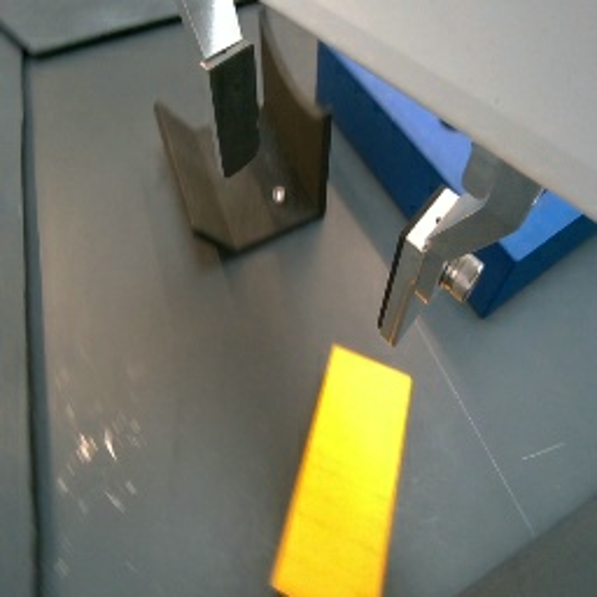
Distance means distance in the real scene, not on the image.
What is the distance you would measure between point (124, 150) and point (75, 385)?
0.582 feet

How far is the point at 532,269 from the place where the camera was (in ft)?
0.807

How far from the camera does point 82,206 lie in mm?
305

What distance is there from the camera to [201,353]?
24.6cm

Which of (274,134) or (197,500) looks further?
(274,134)

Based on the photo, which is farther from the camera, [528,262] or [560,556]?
[528,262]

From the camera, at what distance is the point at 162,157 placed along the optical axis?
1.086 ft

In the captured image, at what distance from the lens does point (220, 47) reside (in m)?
0.133

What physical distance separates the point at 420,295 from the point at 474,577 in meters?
0.137

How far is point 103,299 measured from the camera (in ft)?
0.870

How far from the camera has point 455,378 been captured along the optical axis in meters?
0.237

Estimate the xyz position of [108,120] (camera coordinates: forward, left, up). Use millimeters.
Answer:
(355, 180, 132)

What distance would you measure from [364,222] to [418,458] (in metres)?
0.143

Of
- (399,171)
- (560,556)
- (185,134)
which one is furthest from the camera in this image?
(185,134)

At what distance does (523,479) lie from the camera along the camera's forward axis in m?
0.210

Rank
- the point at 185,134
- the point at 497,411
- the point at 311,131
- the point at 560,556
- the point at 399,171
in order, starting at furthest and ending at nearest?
1. the point at 185,134
2. the point at 399,171
3. the point at 311,131
4. the point at 497,411
5. the point at 560,556

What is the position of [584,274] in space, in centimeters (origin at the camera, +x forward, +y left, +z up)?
(27.2, -22.1, 1.4)

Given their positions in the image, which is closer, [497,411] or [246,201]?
[497,411]

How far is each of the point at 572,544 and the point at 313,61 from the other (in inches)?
14.82

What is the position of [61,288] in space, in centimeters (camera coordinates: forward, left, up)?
(27.0, 17.2, 0.6)

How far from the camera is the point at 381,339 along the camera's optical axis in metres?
0.250

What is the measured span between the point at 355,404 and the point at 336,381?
14mm

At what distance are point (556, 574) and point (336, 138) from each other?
283 millimetres
